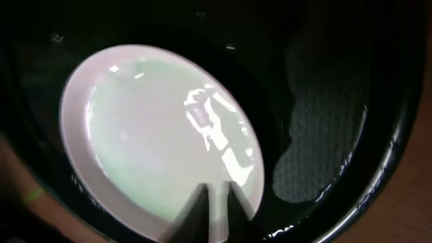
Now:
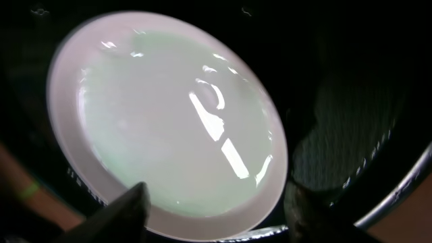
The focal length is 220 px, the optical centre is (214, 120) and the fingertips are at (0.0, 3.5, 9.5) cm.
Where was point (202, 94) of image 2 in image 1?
[194, 112]
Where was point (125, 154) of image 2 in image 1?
[125, 163]
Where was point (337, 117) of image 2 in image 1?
[309, 137]
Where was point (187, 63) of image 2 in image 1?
[178, 86]
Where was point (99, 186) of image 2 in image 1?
[99, 192]
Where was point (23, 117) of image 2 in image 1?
[34, 125]
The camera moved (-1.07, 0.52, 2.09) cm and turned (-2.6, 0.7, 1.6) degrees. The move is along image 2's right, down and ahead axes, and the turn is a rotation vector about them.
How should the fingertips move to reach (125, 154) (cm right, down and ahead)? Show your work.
Same point in image 1: (125, 163)
Lens distortion: small
Without the rotation = (125, 163) rotated by (2.6, -0.7, -1.6) degrees = (124, 155)
Parallax in x = 124 − 125 = -1 px, too small to triangulate
Depth by eye ≈ 19.8 cm
Right of the camera = (x − centre x) × depth ÷ focal length = (125 − 214) × 19.8 ÷ 220 = -8.0 cm
Down from the camera = (y − centre y) × depth ÷ focal length = (154 − 120) × 19.8 ÷ 220 = 3.1 cm
From the fingertips = (right, down, depth) − fingertips = (-8.0, 3.1, 19.8) − (0.0, 3.5, 9.5) = (-8.0, -0.4, 10.3) cm
Between the fingers? no
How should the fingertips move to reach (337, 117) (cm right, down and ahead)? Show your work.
Same point in image 1: (309, 137)
Lens distortion: small
Without the rotation = (309, 137) rotated by (2.6, -0.7, -1.6) degrees = (306, 124)
Parallax in x = 306 − 337 = -31 px
Pixels from centre = 306 − 214 = 92 px
Depth = (focal length × move right − pixels from centre × move ahead) ÷ parallax = (220 × (-1.07) − 92 × 2.09) ÷ (-31) = (-235.4 − 192.28) ÷ (-31) = -427.68 ÷ (-31) = 13.8 cm
Right of the camera = (x − centre x) × depth ÷ focal length = (337 − 214) × 13.8 ÷ 220 = 7.7 cm
Down from the camera = (y − centre y) × depth ÷ focal length = (117 − 120) × 13.8 ÷ 220 = -0.2 cm
From the fingertips = (right, down, depth) − fingertips = (7.7, -0.2, 13.8) − (0.0, 3.5, 9.5) = (7.7, -3.7, 4.3) cm
Between the fingers? no
